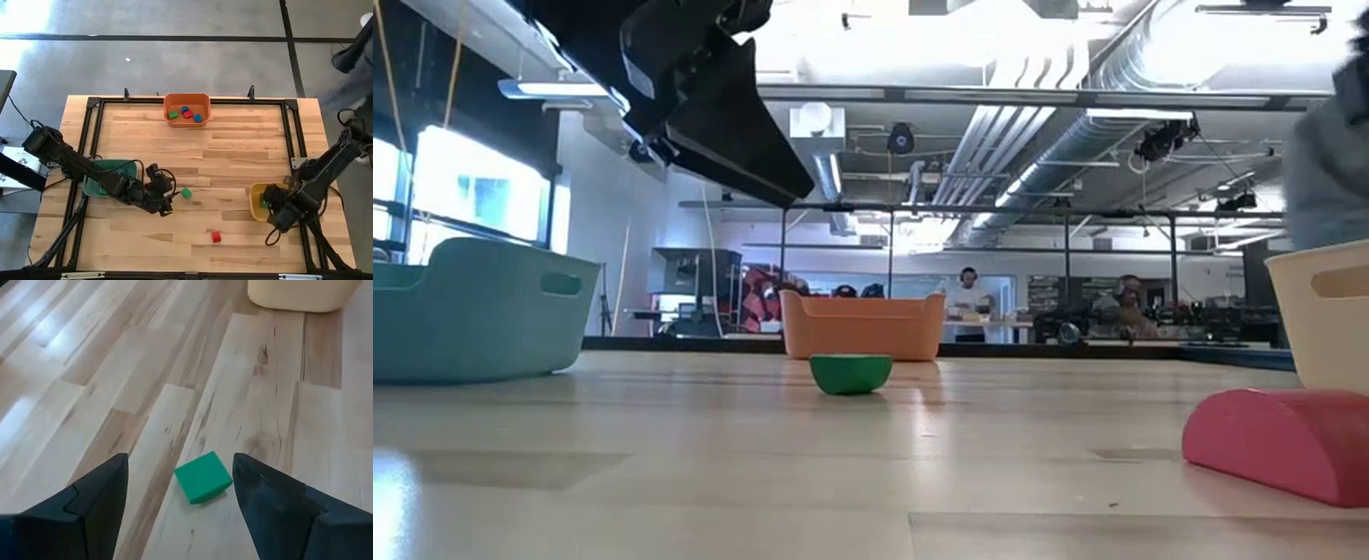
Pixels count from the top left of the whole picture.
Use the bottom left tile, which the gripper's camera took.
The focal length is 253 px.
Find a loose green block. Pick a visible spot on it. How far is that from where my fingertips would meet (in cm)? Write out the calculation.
Where the fingertips would meet: pixel (183, 466), depth ≈ 11.0 cm
Loose green block: pixel (204, 477), depth ≈ 19.9 cm
Forward = object depth - fingertip depth = 19.9 - 11.0 = 8.9 cm
Right of the fingertips ≈ 2.4 cm
Down from the fingertips ≈ 2.4 cm
Straight-line distance = sqrt(forward^2 + right^2 + down^2) = sqrt(8.9^2 + 2.4^2 + 2.4^2) = 9.5 cm
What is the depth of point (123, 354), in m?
0.312
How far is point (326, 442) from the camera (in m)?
0.222
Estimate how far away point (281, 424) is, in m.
0.237
